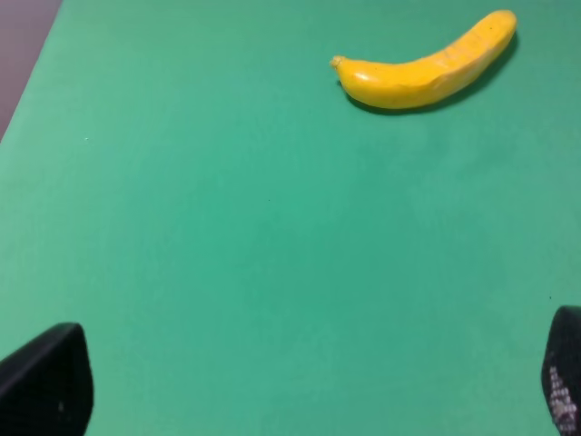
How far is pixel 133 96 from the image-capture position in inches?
18.88

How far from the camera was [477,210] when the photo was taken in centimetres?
41.8

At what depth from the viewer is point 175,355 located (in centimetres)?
35.9

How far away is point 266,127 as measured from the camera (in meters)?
0.462

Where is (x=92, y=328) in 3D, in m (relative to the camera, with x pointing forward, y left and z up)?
(0.369, 0.131, -0.075)

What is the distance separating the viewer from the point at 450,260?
15.58 inches

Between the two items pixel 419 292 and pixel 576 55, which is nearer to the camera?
pixel 419 292

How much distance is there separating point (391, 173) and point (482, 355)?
152mm

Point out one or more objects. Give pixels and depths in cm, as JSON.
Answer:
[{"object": "banana", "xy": [427, 66], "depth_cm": 45.5}]

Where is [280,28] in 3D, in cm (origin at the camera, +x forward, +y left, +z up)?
(52.6, 0.9, 17.7)

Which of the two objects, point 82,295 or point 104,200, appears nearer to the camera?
point 82,295

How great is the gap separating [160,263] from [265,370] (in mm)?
108

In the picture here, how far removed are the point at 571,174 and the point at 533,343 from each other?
14.9 cm

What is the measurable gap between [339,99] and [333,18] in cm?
10.4

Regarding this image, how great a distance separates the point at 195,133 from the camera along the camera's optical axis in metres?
0.458

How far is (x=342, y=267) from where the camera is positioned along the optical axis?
39.3cm

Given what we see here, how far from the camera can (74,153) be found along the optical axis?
0.447 meters

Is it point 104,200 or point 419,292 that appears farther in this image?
point 104,200
